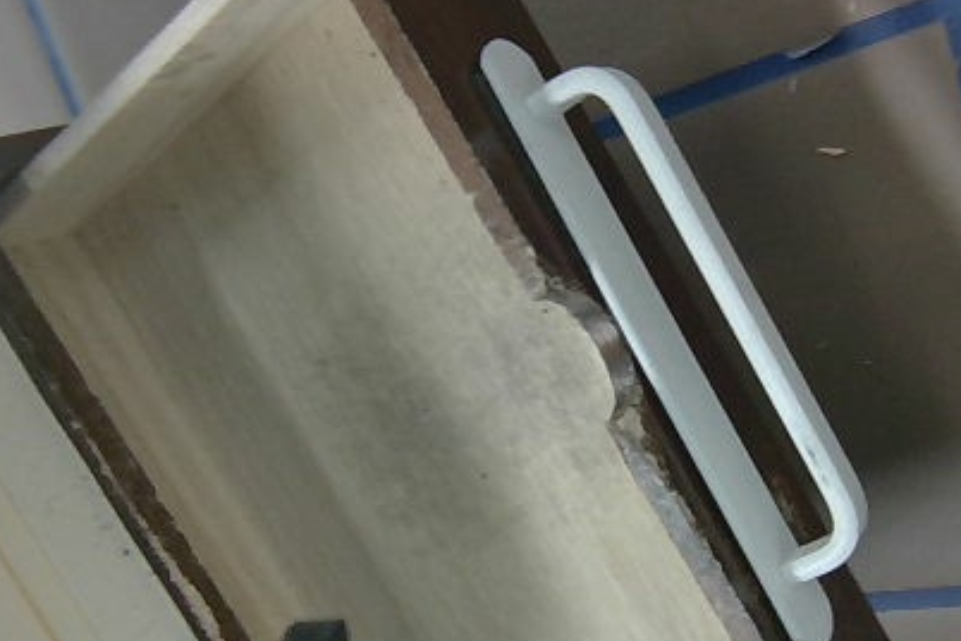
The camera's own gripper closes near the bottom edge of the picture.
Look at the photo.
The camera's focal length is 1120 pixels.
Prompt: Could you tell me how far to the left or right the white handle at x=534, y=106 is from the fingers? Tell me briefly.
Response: Roughly 3.6 cm to the left.

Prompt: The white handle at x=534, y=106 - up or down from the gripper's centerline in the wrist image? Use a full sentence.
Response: It has to go up to point at the white handle at x=534, y=106.

